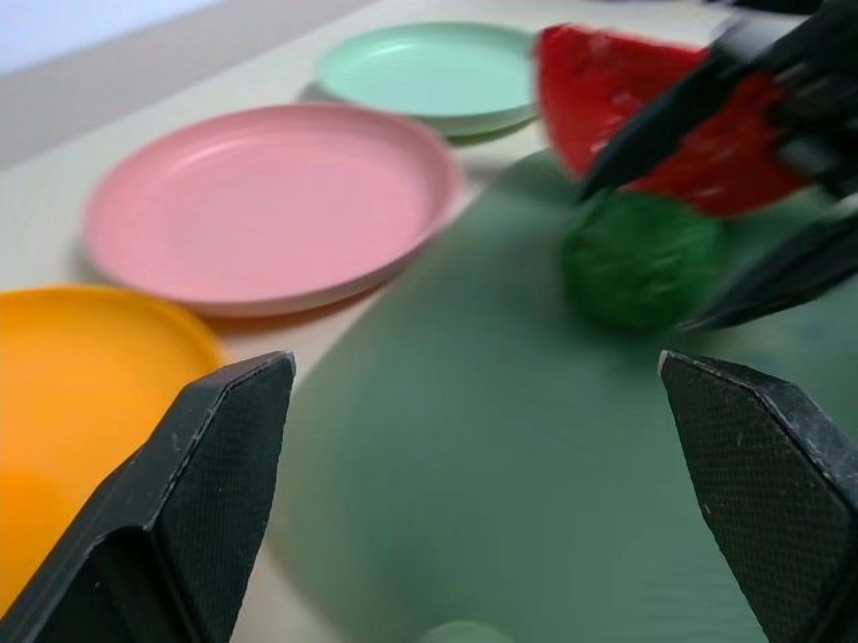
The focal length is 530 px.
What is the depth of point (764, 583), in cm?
7.1
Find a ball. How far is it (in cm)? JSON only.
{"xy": [641, 259], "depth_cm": 19.0}
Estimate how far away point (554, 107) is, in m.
0.267
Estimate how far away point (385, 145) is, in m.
0.329
